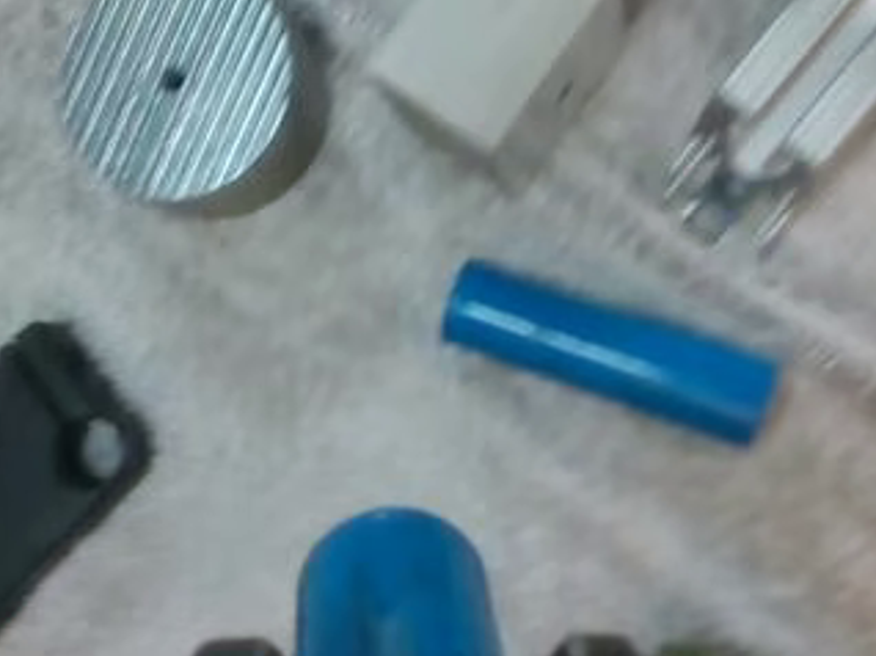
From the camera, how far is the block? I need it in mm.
306
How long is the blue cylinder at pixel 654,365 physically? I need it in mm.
64
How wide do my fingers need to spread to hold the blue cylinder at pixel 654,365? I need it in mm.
17
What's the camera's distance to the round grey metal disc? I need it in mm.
335
